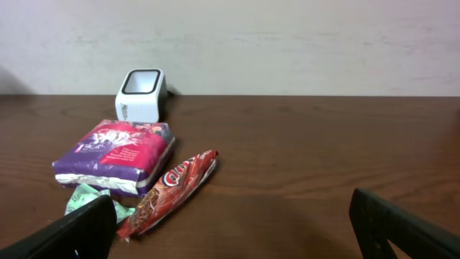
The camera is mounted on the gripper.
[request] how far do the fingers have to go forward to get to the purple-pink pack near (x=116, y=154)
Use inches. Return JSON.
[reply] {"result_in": 7.6}
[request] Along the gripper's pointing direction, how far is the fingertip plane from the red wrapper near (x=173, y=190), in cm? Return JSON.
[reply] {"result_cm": 15.8}
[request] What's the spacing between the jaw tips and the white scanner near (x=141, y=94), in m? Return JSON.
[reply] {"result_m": 0.425}
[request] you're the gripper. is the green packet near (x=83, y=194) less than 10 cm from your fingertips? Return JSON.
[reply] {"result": false}
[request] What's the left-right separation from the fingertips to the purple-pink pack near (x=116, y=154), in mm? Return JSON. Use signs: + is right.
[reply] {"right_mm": -149}
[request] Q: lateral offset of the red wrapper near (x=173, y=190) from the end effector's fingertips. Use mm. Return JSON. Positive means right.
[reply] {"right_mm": -68}
